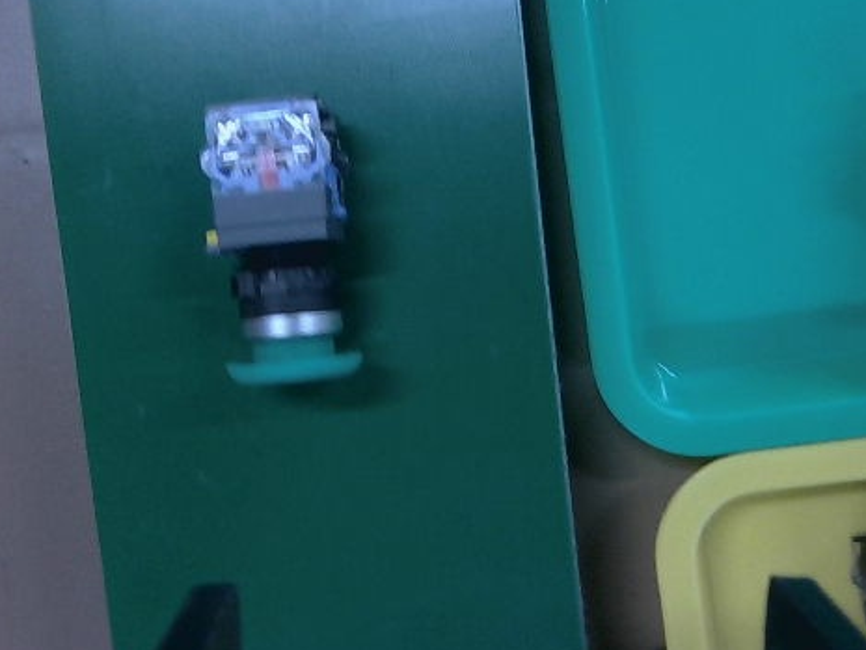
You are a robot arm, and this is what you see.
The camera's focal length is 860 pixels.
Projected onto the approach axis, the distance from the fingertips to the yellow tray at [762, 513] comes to 16.2 cm.
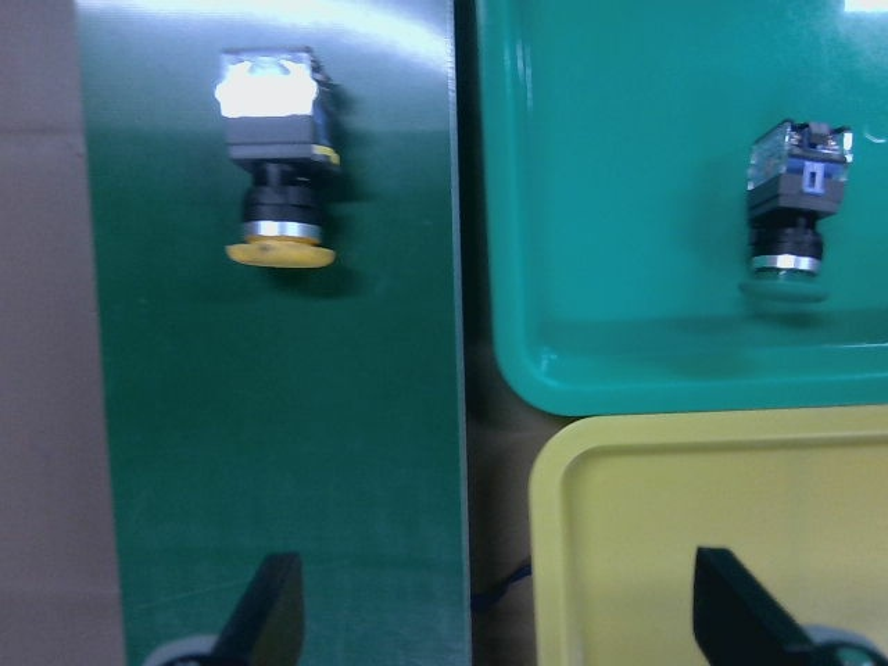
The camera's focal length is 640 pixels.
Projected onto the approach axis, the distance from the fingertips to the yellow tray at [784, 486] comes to 16.3 cm.
